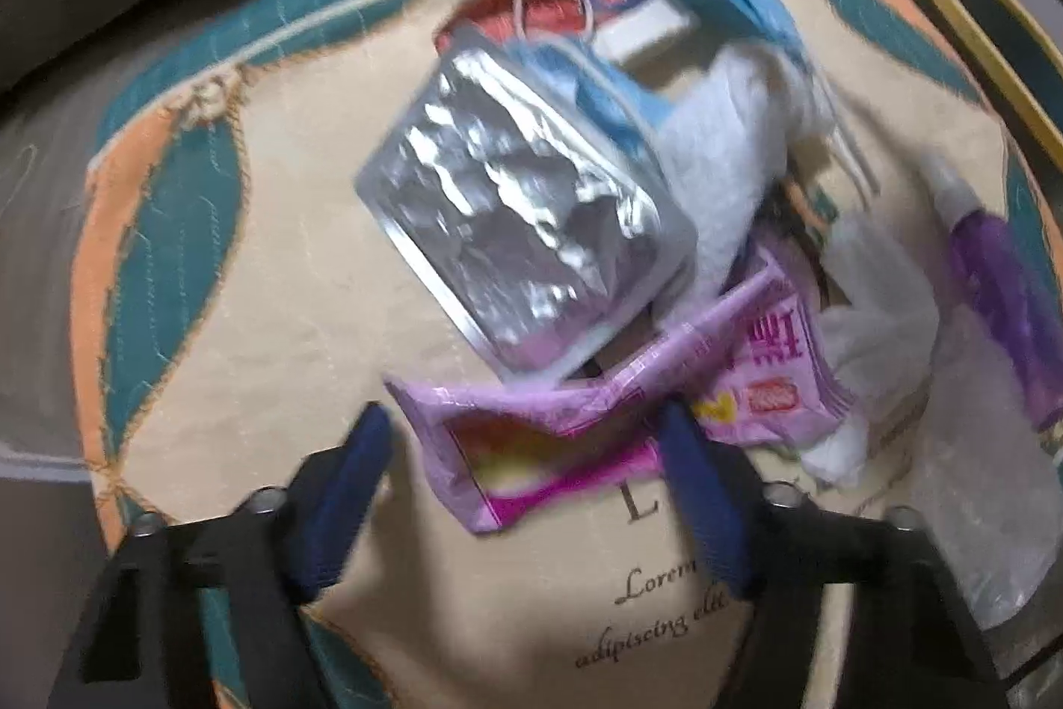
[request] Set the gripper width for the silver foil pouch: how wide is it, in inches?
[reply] 2.6 in.
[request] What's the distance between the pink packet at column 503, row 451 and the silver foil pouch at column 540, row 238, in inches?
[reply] 2.2 in.
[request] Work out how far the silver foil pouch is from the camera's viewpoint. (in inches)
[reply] 4.5 in.
